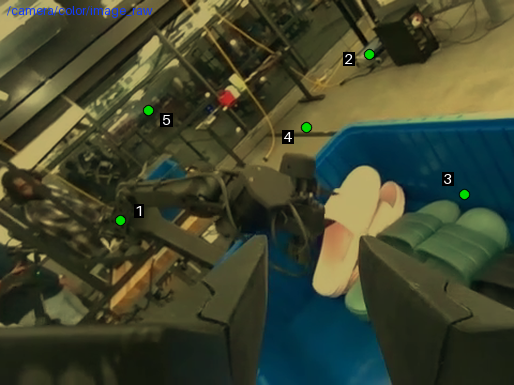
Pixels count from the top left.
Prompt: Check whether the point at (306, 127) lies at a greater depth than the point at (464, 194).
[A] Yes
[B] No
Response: [A] Yes

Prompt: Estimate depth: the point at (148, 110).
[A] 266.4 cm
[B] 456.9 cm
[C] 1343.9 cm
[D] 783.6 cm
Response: [B] 456.9 cm

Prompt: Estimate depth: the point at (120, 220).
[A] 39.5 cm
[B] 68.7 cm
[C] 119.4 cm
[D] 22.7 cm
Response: [B] 68.7 cm

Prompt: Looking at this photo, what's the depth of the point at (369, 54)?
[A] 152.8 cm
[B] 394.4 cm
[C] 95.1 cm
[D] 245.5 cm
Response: [B] 394.4 cm

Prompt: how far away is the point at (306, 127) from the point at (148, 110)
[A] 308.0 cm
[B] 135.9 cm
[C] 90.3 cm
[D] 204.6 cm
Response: [D] 204.6 cm

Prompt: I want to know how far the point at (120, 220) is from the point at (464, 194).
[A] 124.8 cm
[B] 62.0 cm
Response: [B] 62.0 cm

